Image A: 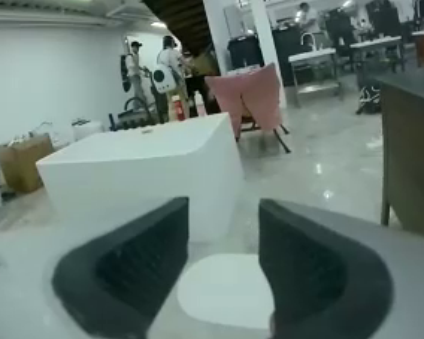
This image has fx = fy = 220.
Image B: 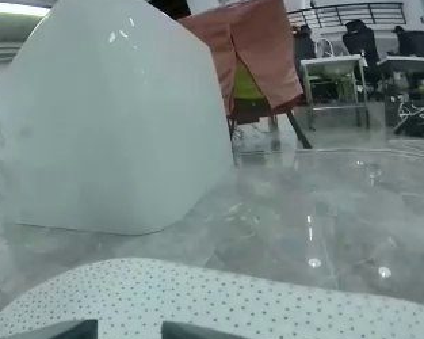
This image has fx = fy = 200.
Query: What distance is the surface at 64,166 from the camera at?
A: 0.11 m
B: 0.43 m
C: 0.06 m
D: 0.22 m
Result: B
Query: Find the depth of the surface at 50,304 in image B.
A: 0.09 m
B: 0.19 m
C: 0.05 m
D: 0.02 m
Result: B
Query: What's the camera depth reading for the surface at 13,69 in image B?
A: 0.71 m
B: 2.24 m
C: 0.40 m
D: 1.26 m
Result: C
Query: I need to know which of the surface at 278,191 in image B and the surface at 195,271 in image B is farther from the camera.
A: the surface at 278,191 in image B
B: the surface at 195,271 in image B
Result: A
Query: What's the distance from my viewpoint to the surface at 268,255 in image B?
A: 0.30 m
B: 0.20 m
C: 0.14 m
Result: A
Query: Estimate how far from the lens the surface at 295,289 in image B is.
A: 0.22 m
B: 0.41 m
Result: A
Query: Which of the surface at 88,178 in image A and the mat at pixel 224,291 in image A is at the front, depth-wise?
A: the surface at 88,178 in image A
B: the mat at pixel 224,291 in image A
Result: B
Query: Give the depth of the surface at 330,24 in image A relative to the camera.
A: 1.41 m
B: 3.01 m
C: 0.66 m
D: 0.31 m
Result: B
